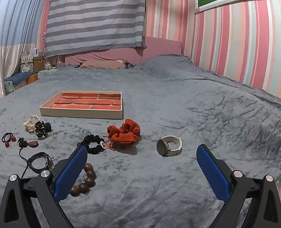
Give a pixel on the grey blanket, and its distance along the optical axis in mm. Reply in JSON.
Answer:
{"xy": [215, 112], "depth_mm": 488}

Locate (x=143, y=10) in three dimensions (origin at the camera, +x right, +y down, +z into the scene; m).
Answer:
(0.055, -1.629, 1.625)

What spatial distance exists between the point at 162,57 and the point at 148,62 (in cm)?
23.0

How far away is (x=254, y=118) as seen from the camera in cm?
36.3

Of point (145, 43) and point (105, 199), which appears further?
point (145, 43)

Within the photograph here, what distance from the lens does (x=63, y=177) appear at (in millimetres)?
67

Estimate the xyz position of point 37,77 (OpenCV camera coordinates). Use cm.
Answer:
(-171.2, -59.4, 164.6)

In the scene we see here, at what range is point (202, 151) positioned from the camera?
4.05 inches

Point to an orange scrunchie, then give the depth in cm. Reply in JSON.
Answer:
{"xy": [124, 133], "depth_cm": 34.6}

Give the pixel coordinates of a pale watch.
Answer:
(168,145)

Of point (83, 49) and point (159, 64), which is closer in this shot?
point (159, 64)

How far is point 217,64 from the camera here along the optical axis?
4.135 ft

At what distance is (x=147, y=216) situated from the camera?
6.82 inches

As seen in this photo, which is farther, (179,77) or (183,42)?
(183,42)

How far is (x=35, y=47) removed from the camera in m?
1.711

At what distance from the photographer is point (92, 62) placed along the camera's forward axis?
1.767 meters

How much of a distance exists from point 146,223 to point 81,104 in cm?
52.2

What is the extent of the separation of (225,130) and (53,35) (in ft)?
8.350

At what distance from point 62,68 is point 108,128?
1.654m

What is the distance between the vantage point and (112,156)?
1.000 feet
